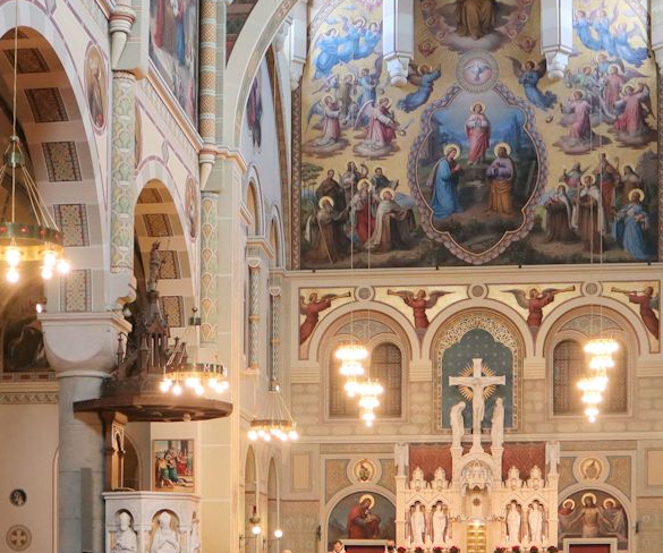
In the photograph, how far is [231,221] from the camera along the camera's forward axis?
93.5ft

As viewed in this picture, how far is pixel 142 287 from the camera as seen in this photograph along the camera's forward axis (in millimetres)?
27241

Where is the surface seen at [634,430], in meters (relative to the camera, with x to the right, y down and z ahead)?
(6.70, 3.40, 39.54)

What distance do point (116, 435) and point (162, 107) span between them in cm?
445

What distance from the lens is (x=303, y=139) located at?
41.6 metres

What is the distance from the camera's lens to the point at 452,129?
41.2 meters

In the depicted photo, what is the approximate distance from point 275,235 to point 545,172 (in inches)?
251

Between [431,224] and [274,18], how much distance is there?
41.5 ft

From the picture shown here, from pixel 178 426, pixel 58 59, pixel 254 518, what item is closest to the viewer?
pixel 58 59

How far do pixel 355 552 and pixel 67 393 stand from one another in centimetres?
1995

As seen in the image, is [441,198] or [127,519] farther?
[441,198]

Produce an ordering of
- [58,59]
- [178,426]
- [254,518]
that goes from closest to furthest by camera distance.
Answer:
1. [58,59]
2. [178,426]
3. [254,518]

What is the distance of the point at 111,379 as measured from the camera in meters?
21.2

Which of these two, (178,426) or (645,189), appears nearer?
(178,426)

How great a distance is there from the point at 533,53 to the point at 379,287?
6.47m

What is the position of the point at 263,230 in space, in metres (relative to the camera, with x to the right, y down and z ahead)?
(-1.41, -0.96, 37.30)

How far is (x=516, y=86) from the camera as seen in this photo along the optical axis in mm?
41101

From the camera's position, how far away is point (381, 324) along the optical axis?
135ft

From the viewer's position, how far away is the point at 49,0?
17640 millimetres

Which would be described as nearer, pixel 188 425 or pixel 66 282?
pixel 66 282

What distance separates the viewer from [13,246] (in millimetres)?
15090

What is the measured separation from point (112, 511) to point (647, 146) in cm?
2218

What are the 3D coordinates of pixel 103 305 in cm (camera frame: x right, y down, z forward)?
(-261, 32, 2073)
